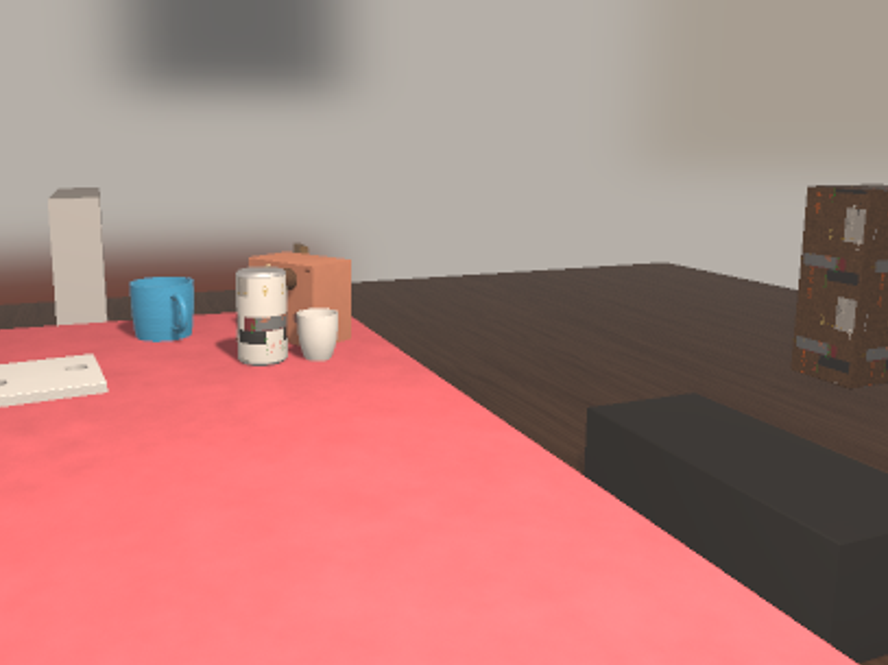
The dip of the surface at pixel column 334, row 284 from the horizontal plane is 90°.
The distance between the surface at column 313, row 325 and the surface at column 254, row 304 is 8.2 cm.
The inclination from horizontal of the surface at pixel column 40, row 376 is 0°.
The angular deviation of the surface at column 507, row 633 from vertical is 90°.
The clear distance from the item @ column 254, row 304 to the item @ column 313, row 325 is 1.4 cm.
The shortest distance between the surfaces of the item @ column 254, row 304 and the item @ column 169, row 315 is 10.2 cm.
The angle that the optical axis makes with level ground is 14°.
